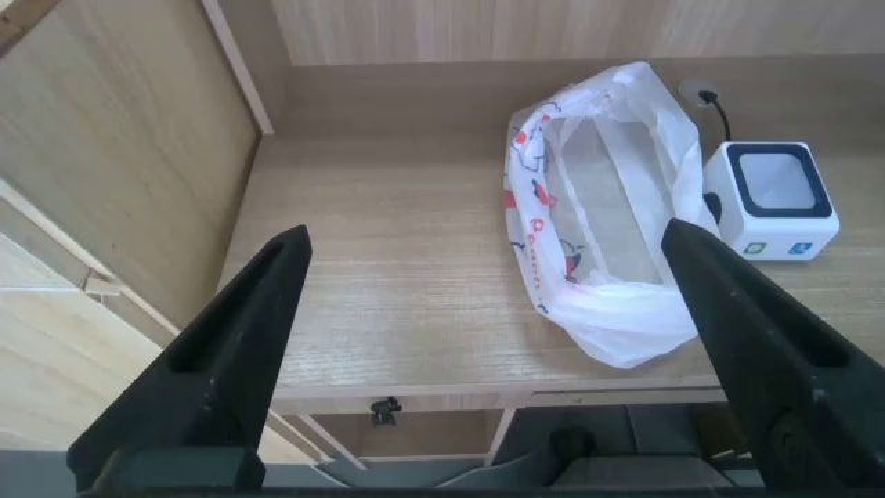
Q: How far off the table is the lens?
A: 40.6 cm
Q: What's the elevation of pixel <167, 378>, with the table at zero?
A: 33.1 cm
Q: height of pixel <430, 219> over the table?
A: 0.0 cm
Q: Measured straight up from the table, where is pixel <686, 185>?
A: 4.4 cm
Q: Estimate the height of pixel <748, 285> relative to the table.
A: 32.2 cm
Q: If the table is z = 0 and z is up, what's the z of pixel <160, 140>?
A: 12.1 cm
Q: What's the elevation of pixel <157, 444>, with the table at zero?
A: 33.5 cm
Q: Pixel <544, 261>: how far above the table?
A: 8.0 cm
